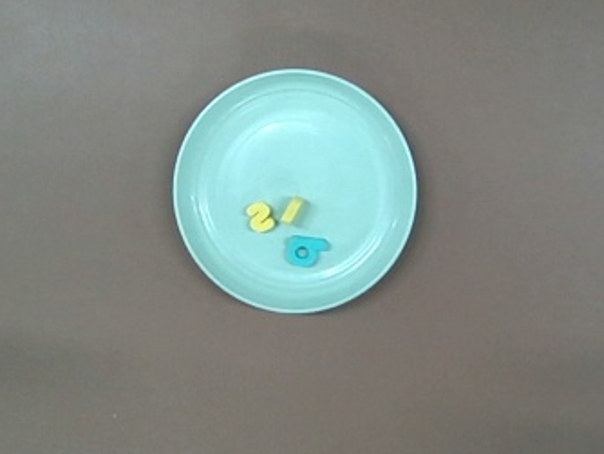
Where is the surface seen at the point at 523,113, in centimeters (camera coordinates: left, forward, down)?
(-18.4, 57.3, -9.5)

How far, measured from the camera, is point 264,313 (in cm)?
61.0

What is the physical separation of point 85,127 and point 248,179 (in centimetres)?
14.8

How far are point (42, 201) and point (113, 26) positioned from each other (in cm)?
16.3

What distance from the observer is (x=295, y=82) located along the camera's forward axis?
571 mm

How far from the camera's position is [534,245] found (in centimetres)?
58.3

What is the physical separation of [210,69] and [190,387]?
27.7 centimetres

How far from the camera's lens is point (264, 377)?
0.615m

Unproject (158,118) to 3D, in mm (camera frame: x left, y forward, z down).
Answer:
(122, 601, -92)

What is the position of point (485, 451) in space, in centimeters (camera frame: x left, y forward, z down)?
(-16.1, 60.4, 19.6)

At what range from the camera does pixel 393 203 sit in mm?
579

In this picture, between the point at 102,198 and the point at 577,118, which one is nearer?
the point at 577,118

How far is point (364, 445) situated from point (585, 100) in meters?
0.350

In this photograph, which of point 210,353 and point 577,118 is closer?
point 577,118

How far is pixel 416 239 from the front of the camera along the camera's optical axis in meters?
0.591

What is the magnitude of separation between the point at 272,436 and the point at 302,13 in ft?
1.200

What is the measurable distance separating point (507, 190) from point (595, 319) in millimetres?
134

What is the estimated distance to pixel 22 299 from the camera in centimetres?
62.8

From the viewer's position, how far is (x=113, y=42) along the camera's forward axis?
0.598 meters

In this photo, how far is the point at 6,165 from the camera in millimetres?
617

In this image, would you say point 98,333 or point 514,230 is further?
point 98,333
